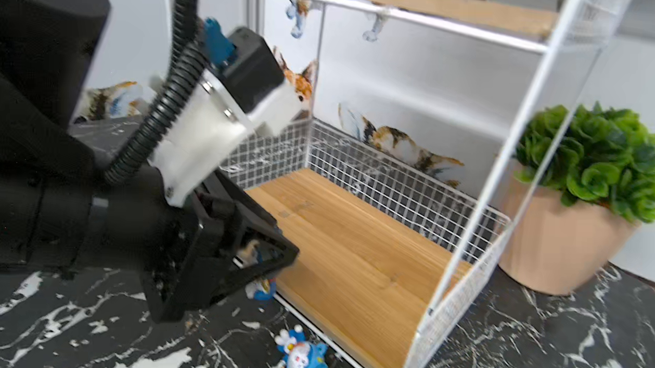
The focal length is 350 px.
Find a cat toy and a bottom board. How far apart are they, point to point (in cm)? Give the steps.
Cat toy: pixel (302, 353), depth ≈ 26.8 cm
Bottom board: pixel (361, 279), depth ≈ 36.3 cm
Difference across the image ≈ 6.2 cm
Depth difference = 36.3 - 26.8 = 9.5 cm
Straight-line distance = sqrt(difference across the image^2 + depth difference^2) = sqrt(6.2^2 + 9.5^2) = 11.3 cm
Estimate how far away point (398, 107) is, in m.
0.646
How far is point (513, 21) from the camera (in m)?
0.151
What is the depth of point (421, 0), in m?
0.175
